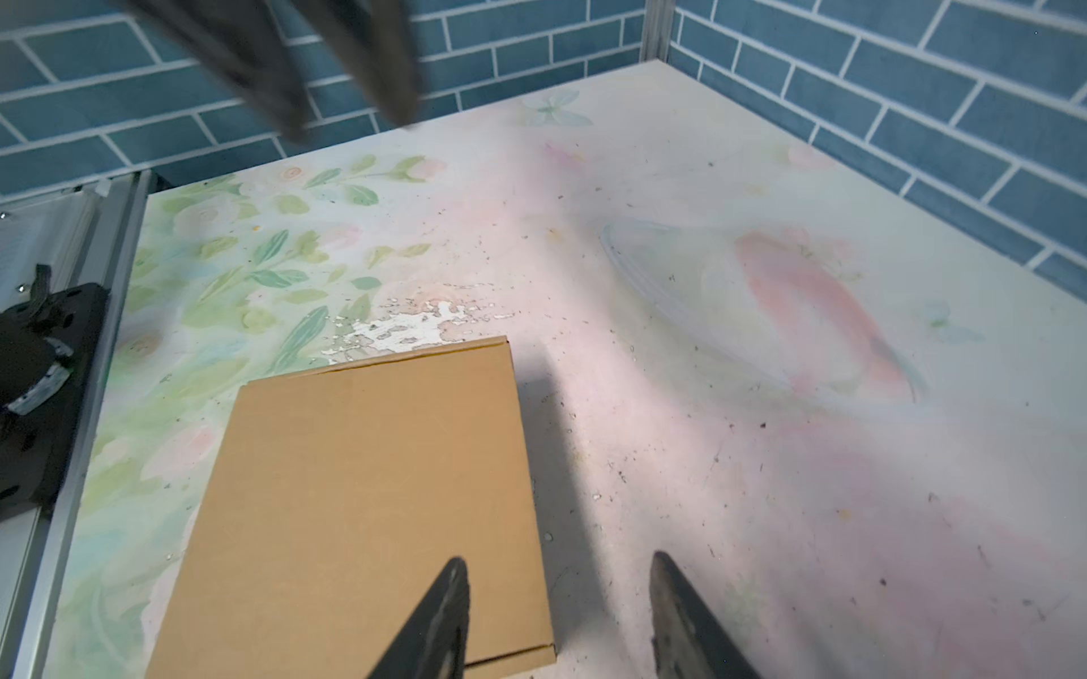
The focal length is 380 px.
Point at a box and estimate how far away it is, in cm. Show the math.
Location: (371, 472)
Edge pixels: (186, 551), (532, 502)
Apparent size = sqrt((532 - 186)**2 + (551 - 502)**2) = 349 px
Physical size ~ 15.5 cm
Depth = focal length * physical size / apparent size = 380 * 15.5 / 349 = 16.9 cm
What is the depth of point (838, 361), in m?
0.282
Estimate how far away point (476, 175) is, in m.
0.439
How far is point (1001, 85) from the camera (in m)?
0.330
